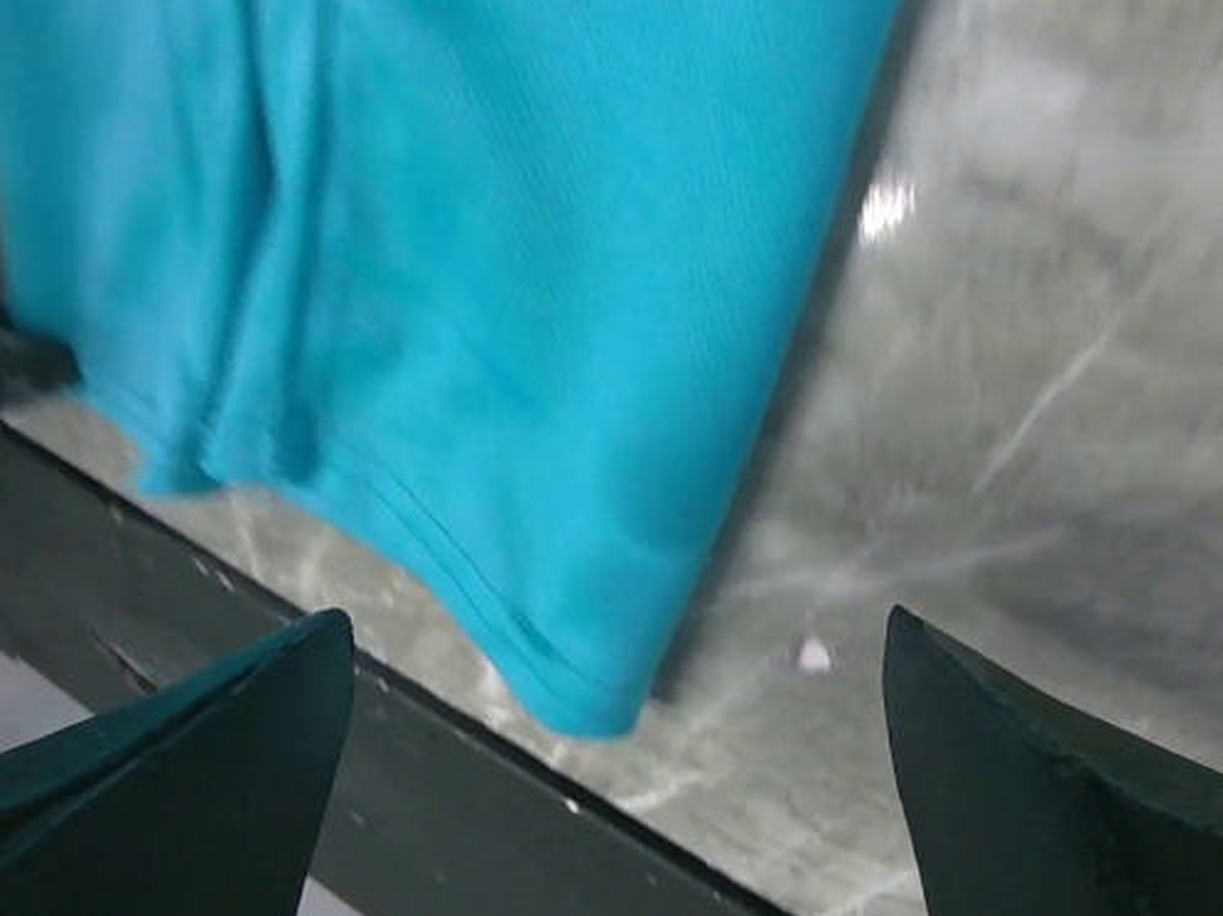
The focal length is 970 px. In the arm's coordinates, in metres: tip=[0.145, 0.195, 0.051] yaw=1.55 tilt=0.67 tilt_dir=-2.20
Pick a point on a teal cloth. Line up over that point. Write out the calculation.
Teal cloth: at (418, 229)
Where the gripper would land: (726, 534)
Offset right in the picture: about -0.069 m
Offset up in the picture: about 0.046 m
Picture right, in the arm's axes = (cos(yaw), sin(yaw)) = (cos(1.55), sin(1.55)) = (0.021, 1.000)
Picture up, in the arm's axes = (-sin(yaw), cos(yaw)) = (-1.000, 0.021)
Move = offset right * picture right + offset up * picture up = -0.069 * (0.021, 1.000) + 0.046 * (-1.000, 0.021) = (-0.047, -0.068) m
New position = tip + move = (0.145, 0.195) + (-0.047, -0.068) = (0.098, 0.127) m
Length of the move = sqrt((-0.047)^2 + (-0.068)^2) = 0.083 m
Lined up before the move (within 0.02 m)? 0.083 >= 0.02, so no
